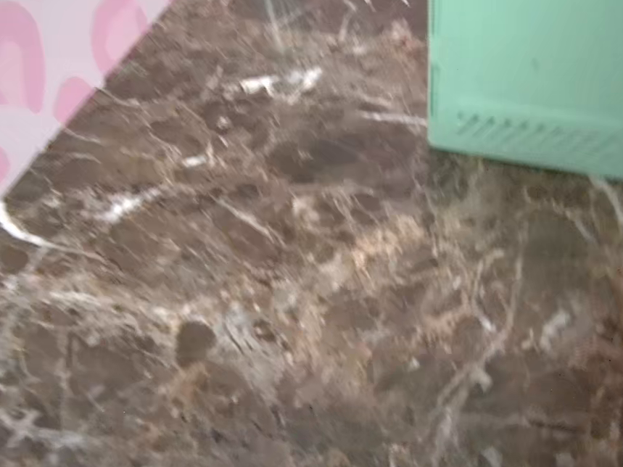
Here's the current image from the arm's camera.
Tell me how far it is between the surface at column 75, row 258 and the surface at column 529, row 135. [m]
0.197

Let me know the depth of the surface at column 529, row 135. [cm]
18.7

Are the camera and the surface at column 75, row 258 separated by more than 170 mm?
yes

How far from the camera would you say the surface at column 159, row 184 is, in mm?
238

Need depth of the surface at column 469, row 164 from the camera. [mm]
207

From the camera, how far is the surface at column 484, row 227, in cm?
18.8

